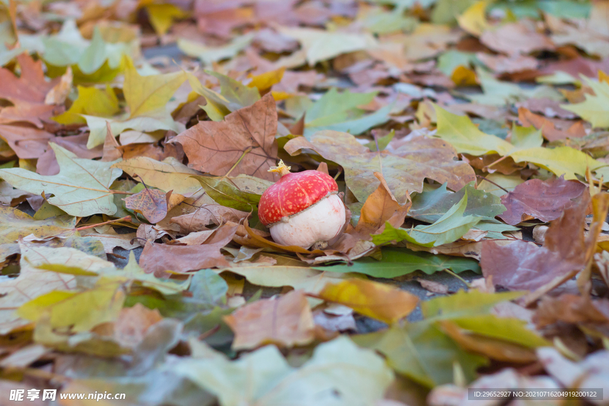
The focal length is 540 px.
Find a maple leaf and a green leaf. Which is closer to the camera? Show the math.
Maple leaf: at (388, 163), depth ~ 57.1 cm
Green leaf: at (404, 263), depth ~ 47.4 cm
Compare the depths: 47.4 < 57.1
Answer: green leaf
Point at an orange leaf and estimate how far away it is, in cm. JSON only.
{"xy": [273, 322], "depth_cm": 38.6}
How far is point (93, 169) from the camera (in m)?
0.578
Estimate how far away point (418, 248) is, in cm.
47.9
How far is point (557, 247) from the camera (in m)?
0.437
